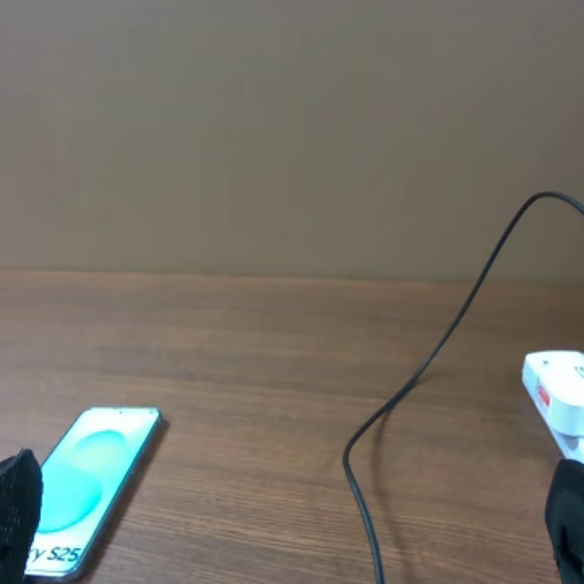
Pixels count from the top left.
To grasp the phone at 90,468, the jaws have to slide left.
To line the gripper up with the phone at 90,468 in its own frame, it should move 6 inches left and 8 inches down.
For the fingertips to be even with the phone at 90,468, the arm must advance 8 inches.
